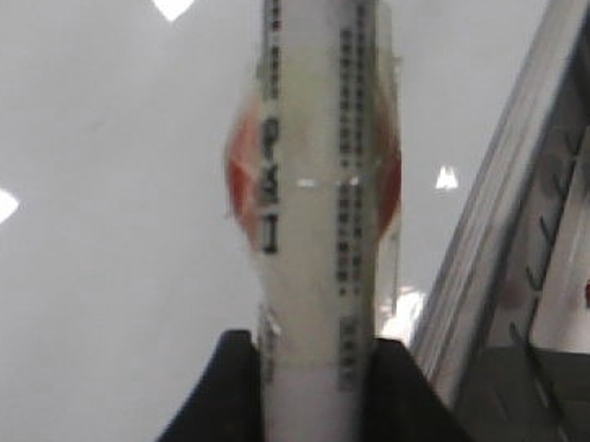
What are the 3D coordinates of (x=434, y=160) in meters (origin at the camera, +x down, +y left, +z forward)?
(-0.024, -0.054, 0.308)

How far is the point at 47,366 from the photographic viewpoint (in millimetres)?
228

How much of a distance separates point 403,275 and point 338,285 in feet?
0.565

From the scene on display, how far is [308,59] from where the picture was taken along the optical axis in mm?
106

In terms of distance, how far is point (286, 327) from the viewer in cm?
10.8

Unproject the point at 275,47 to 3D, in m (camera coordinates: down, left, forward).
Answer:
(-0.023, 0.003, 0.107)

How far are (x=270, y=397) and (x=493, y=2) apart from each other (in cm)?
30.9

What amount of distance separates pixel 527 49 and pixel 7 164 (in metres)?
0.228

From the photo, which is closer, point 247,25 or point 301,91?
point 301,91

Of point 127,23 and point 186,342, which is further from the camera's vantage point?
point 127,23

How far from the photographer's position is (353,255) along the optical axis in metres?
0.107

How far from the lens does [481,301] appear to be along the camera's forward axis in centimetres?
27.3

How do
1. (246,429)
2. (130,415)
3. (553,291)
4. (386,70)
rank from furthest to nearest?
(553,291), (130,415), (386,70), (246,429)

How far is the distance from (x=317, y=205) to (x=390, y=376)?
0.024 m

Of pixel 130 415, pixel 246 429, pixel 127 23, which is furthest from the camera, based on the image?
pixel 127 23

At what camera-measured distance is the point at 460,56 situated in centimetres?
34.6

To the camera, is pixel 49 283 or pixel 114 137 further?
pixel 114 137

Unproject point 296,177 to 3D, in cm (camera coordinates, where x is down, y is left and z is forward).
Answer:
(-0.6, 0.0, 10.6)

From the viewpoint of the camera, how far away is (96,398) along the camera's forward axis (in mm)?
226

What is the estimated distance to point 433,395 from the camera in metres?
0.097

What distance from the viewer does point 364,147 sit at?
10.8cm

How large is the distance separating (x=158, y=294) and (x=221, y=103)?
84 millimetres

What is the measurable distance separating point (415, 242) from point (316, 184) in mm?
182
